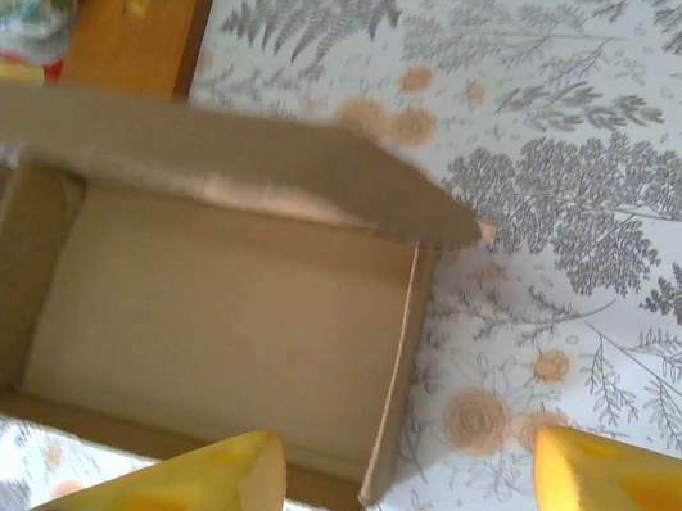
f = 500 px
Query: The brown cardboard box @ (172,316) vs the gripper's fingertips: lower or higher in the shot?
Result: The brown cardboard box @ (172,316) is higher in the shot.
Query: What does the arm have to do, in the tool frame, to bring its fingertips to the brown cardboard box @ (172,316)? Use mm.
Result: It's 161 mm left, 111 mm down and 232 mm forward in the gripper's frame.
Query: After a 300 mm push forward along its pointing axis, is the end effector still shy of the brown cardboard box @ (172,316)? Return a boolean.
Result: false
